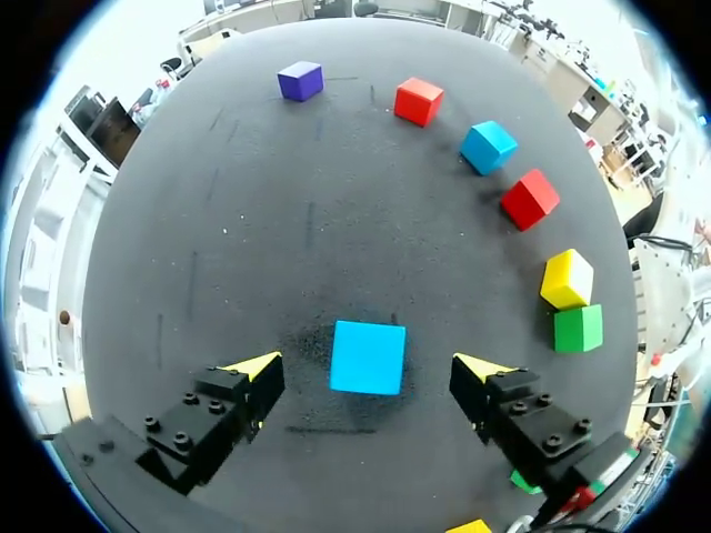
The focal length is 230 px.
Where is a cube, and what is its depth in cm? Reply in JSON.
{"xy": [367, 355], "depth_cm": 9.4}
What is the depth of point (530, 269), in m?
0.139
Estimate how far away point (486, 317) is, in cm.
12.9
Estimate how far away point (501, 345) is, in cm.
12.4
